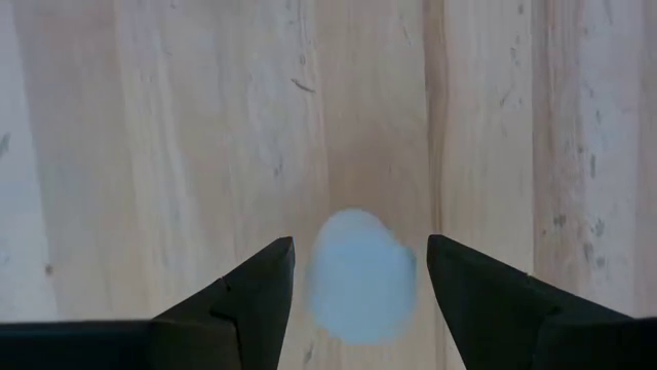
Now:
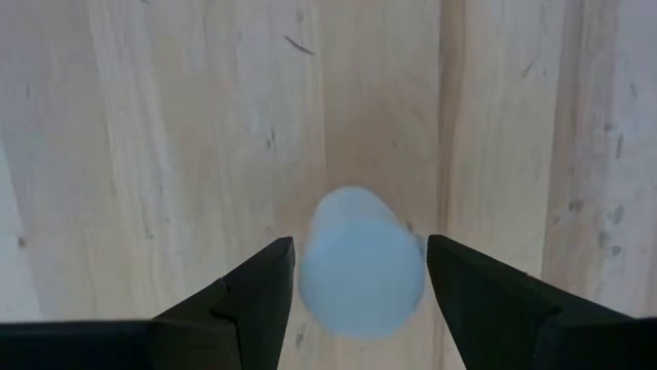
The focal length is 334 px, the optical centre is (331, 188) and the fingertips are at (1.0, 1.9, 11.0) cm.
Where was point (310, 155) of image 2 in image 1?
[314, 182]
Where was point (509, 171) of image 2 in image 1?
[496, 188]
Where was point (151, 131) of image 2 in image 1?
[171, 163]
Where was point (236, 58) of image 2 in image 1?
[247, 97]
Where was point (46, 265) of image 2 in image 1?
[70, 292]
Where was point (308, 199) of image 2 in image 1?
[313, 222]
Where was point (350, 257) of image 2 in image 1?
[351, 267]
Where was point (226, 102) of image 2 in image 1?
[238, 136]
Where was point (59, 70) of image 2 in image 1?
[91, 113]
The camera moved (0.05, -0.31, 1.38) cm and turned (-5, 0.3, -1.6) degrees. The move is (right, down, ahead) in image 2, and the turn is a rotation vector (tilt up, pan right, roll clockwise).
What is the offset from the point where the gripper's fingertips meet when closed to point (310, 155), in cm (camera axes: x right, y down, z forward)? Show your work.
Match in image 1: (314, 182)
Lens distortion: small
Without the rotation = (314, 182) rotated by (5, -0.3, 1.6) degrees = (313, 152)
Disparity in x = 313 - 310 = 3 px, too small to triangulate
Depth ~ 14.0 cm
Right of the camera = (x - centre x) * depth / focal length = (310 - 331) * 14.0 / 334 = -0.9 cm
Down from the camera = (y - centre y) * depth / focal length = (155 - 188) * 14.0 / 334 = -1.4 cm
Offset = (right, down, depth) - fingertips = (-0.9, -1.4, 14.0) - (1.0, 1.9, 11.0) = (-1.9, -3.3, 3.0) cm
Would the fingertips close on that exact spot? no
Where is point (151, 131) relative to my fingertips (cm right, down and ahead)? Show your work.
Match in image 1: (171, 163)
Lens distortion: small, but the parallax is too slight for a reliable depth
Depth ~ 13.9 cm
Right of the camera = (x - centre x) * depth / focal length = (151 - 331) * 13.9 / 334 = -7.5 cm
Down from the camera = (y - centre y) * depth / focal length = (131 - 188) * 13.9 / 334 = -2.4 cm
Offset = (right, down, depth) - fingertips = (-7.5, -2.4, 13.9) - (1.0, 1.9, 11.0) = (-8.5, -4.3, 2.9) cm
Would the fingertips close on that exact spot? no
